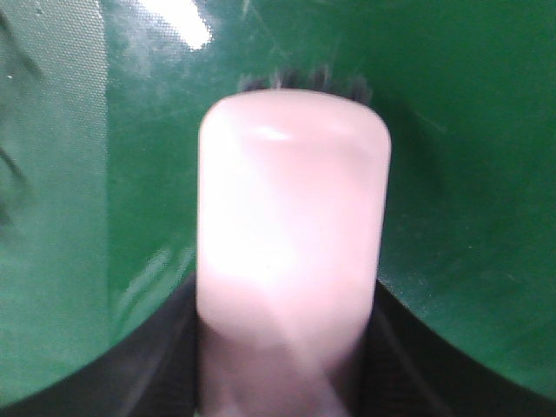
(1) Between the point at (x=236, y=338) and the point at (x=292, y=115), what's the distance? (Unit: cm)
Solution: 4.7 cm
(2) Estimate how far the point at (x=483, y=239) lies from the point at (x=29, y=160) in the physical scene. (Unit: cm)
Solution: 20.3 cm
(3) does the point at (x=483, y=239) exceed 30 cm in distance from the camera
Reply YES or NO.
Solution: NO
(4) Range to the point at (x=111, y=380)? (Unit: cm)
Solution: 7.8 cm
